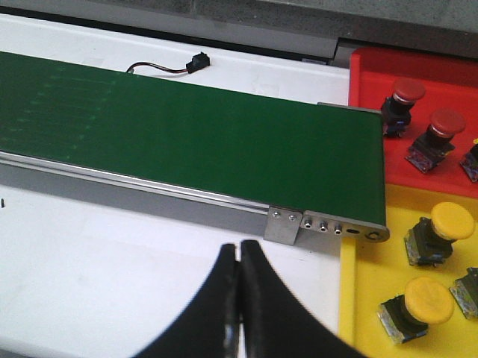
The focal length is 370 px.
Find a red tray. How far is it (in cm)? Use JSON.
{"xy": [449, 78], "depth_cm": 56.1}
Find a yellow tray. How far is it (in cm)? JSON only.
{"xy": [376, 270], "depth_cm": 38.9}
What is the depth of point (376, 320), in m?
0.359
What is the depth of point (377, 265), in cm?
39.2
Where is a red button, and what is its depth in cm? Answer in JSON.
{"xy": [408, 89], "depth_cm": 44.6}
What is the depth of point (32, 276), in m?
0.378
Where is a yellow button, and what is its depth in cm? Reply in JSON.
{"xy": [429, 301], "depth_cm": 29.5}
